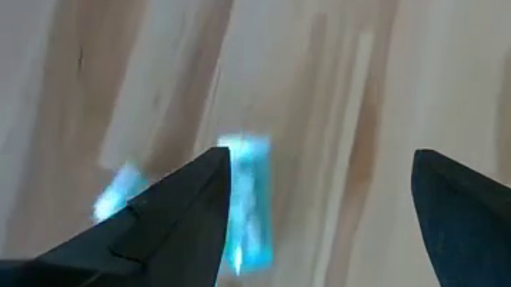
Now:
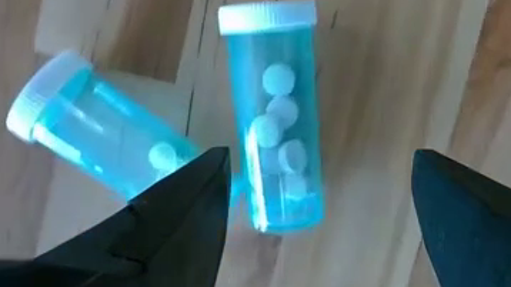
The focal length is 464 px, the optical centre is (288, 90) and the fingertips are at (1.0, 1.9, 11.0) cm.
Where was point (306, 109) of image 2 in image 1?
[260, 198]
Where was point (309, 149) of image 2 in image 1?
[263, 220]
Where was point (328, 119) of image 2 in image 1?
[271, 207]
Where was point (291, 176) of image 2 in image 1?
[252, 238]
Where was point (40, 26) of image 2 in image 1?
[103, 150]
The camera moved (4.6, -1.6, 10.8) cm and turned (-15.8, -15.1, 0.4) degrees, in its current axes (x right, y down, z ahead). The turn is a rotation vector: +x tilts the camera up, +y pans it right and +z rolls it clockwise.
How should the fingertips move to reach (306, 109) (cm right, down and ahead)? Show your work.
Same point in image 1: (260, 198)
Lens distortion: small
With the camera's turn undone = (260, 198) rotated by (15.8, 15.1, -0.4) degrees = (384, 68)
Shift in x = 384 - 306 = 78 px
Pixels from centre = 384 - 288 = 96 px
Depth = (focal length × move right - pixels from centre × move ahead) / shift = (464 × 4.6 - 96 × 10.8) / 78 = (2134.4 - 1036.8) / 78 = 1097.6 / 78 = 14.1 cm
Right of the camera = (x - centre x) × depth / focal length = (306 - 288) × 14.1 / 464 = 0.5 cm
Down from the camera = (y - centre y) × depth / focal length = (109 - 90) × 14.1 / 464 = 0.6 cm
From the fingertips = (right, down, depth) - fingertips = (0.5, 0.6, 14.1) - (1.0, 1.9, 11.0) = (-0.5, -1.3, 3.1) cm
Would the fingertips close on that exact spot? no
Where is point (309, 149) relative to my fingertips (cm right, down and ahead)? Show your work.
Same point in image 1: (263, 220)
Lens distortion: small
With the camera's turn undone = (263, 220) rotated by (15.8, 15.1, -0.4) degrees = (387, 89)
Shift in x = 387 - 309 = 78 px
Pixels from centre = 387 - 288 = 99 px
Depth = (focal length × move right - pixels from centre × move ahead) / shift = (464 × 4.6 - 99 × 10.8) / 78 = (2134.4 - 1069.2) / 78 = 1065.2 / 78 = 13.7 cm
Right of the camera = (x - centre x) × depth / focal length = (309 - 288) × 13.7 / 464 = 0.6 cm
Down from the camera = (y - centre y) × depth / focal length = (149 - 90) × 13.7 / 464 = 1.7 cm
From the fingertips = (right, down, depth) - fingertips = (0.6, 1.7, 13.7) - (1.0, 1.9, 11.0) = (-0.4, -0.2, 2.7) cm
Would the fingertips close on that exact spot? no
